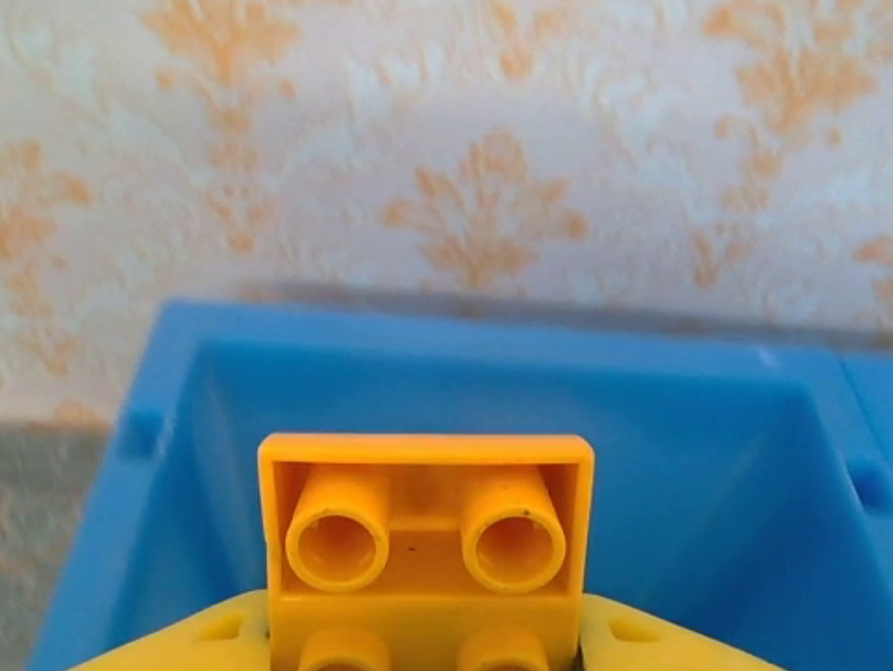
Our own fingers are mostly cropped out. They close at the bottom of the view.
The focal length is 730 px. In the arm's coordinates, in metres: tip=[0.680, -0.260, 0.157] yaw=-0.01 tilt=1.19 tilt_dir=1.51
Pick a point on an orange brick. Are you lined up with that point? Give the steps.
Orange brick: pixel (427, 562)
Where the gripper would land if it went straight down: (426, 638)
Error right in the image ≈ -0.003 m
Error up in the image ≈ -0.004 m
Image right, in the arm's axes = (cos(yaw), sin(yaw)) = (cos(-0.01), sin(-0.01)) = (1.000, -0.010)
Image up, in the arm's axes = (-sin(yaw), cos(yaw)) = (0.010, 1.000)
Move = error right × image right + error up × image up = -0.003 × (1.000, -0.010) + (-0.004) × (0.010, 1.000) = (-0.003, -0.004) m
New position = tip + move = (0.680, -0.260) + (-0.003, -0.004) = (0.677, -0.264) m
Length of the move = √((-0.003)² + (-0.004)²) = 0.005 m
Lined up (within 0.02 m)? 0.005 < 0.02, so yes
